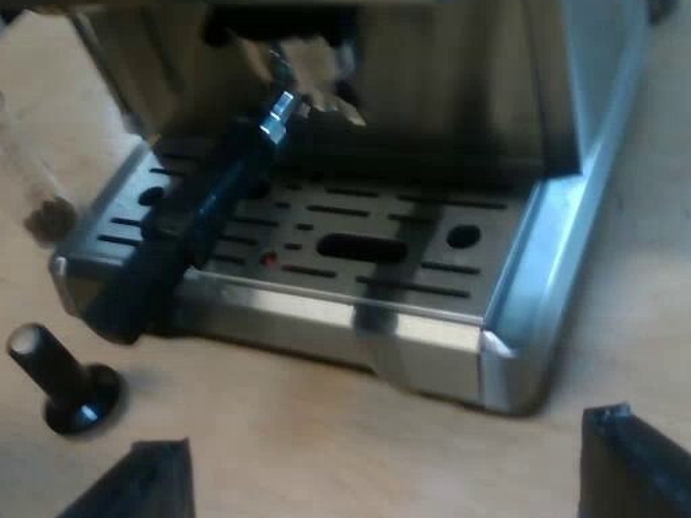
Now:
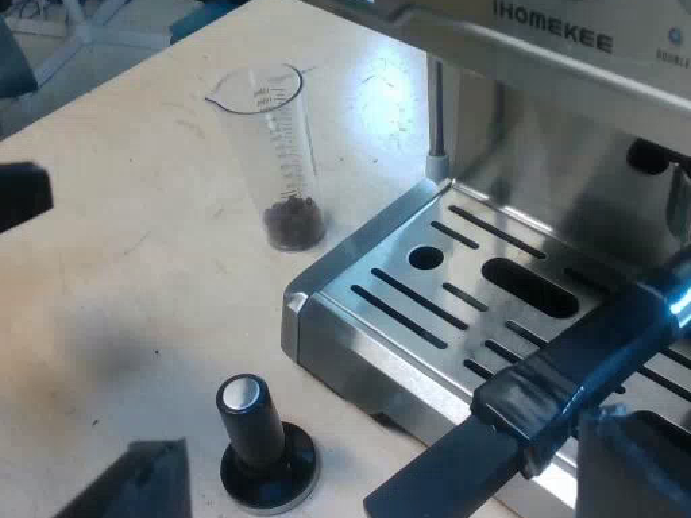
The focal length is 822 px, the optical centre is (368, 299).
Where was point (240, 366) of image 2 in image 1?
hidden
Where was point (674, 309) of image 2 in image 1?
[266, 130]
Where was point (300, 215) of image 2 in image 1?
[54, 213]
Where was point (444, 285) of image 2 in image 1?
hidden
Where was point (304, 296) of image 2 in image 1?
[62, 259]
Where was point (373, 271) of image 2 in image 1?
[112, 221]
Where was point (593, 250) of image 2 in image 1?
hidden
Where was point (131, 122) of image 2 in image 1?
out of view
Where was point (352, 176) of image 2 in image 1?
[95, 172]
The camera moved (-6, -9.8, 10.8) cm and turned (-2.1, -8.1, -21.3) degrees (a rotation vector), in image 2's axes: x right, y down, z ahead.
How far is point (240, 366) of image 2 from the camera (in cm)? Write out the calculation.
In image 1: hidden, so can't triangulate
Estimated depth: about 48.5 cm
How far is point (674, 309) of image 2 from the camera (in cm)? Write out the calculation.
In image 1: (266, 130)
Lens distortion: small
Without the rotation = (266, 130) rotated by (2.1, 8.1, 21.3) degrees = (454, 95)
Disparity in x = 454 - 674 = -220 px
Pixels from centre = 454 - 368 = 86 px
Depth = (focal length * move right - pixels from centre * move ahead) / disparity = (822 * (-6) - 86 * 10.8) / (-220) = (-4932 - 928.8) / (-220) = -5860.8 / (-220) = 26.6 cm
